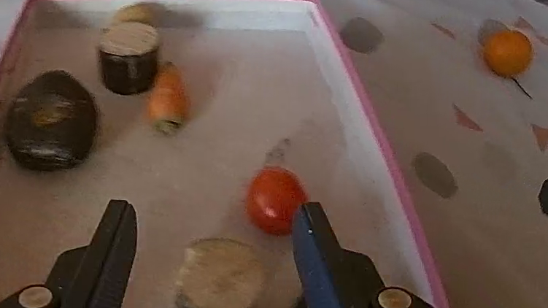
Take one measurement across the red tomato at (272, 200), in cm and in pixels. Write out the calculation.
True span ≈ 2.8 cm
Opposite edges: (257, 229), (290, 170)
Span in the image = √((290 − 257)² + (229 − 170)²) = 68 px
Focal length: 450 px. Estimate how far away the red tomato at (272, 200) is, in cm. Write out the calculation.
Distance from the camera = focal length × true span / span in the image = 450 × 2.8 / 68 = 18.5 cm
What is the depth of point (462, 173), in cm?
22.6
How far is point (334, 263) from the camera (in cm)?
8.7
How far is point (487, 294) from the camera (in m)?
0.172
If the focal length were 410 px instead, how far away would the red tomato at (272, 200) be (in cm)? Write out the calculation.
Distance from the camera = focal length × true span / span in the image = 410 × 2.8 / 68 = 16.9 cm
